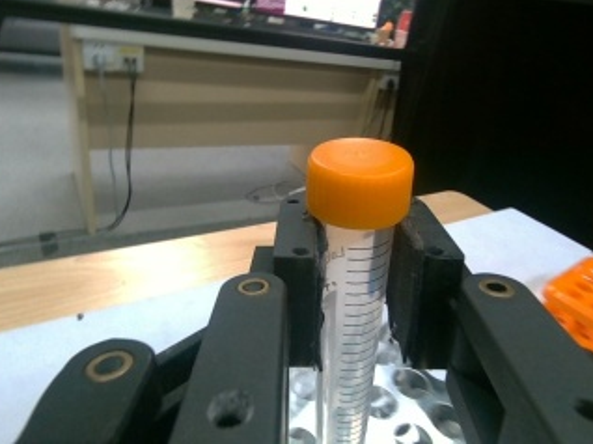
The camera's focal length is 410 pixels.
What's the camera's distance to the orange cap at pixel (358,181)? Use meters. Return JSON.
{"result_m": 0.085}
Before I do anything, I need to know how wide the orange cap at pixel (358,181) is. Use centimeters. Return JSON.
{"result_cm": 2.4}
